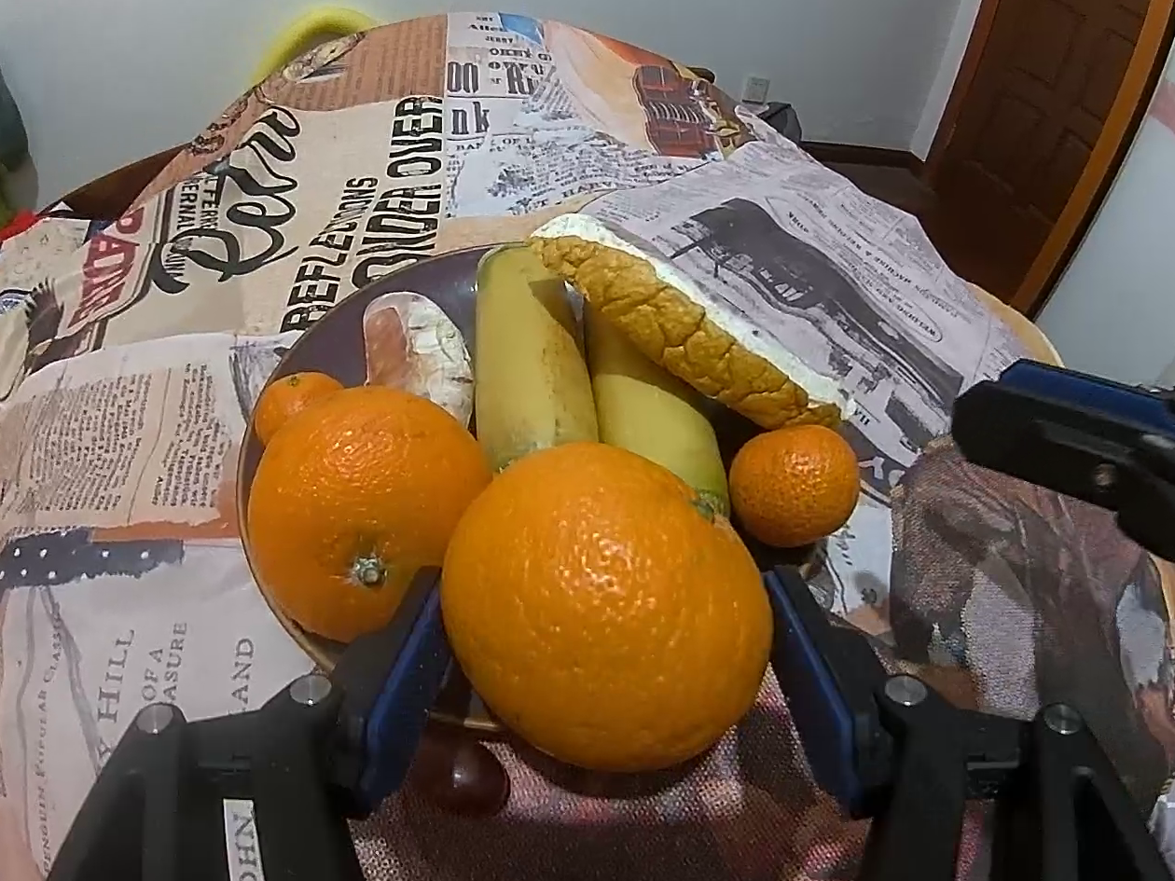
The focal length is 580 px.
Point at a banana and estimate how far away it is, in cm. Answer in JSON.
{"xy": [534, 398], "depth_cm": 16.0}
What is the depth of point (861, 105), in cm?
172.8
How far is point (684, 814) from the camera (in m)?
0.118
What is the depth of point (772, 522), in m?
0.143
